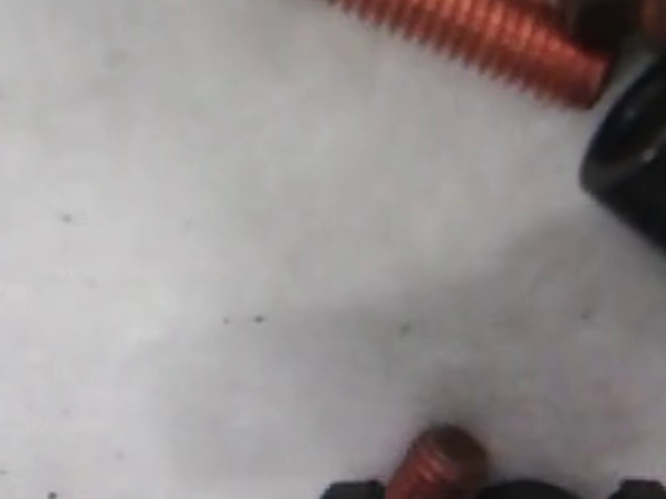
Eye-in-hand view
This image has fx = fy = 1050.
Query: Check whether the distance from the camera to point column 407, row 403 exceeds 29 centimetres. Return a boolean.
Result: False
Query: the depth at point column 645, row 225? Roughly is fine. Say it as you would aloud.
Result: Nine centimetres
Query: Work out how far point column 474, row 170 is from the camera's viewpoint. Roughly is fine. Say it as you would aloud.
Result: Eleven centimetres
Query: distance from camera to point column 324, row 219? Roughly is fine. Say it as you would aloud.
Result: Eleven centimetres
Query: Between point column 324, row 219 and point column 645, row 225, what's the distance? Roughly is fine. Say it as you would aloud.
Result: Three centimetres
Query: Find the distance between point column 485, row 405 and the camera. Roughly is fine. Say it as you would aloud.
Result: Twelve centimetres
